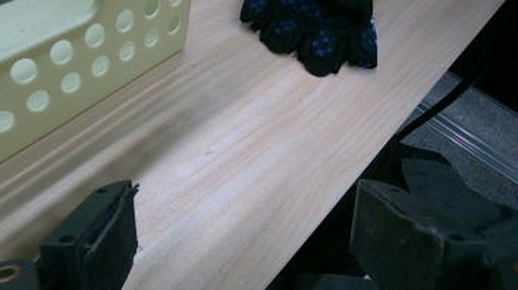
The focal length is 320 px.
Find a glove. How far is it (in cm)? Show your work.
Location: (322, 28)
Edge pixels: (260, 38), (374, 38)
Apparent span = 374 - 260 = 114 px
Actual span ≈ 7.3 cm
Distance from the camera = focal length · actual span / apparent span = 320 · 7.3 / 114 = 20.5 cm
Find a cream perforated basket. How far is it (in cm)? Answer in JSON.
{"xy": [35, 57], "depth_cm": 10.9}
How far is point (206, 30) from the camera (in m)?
0.197
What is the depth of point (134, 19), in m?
0.133
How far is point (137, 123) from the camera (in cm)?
15.3
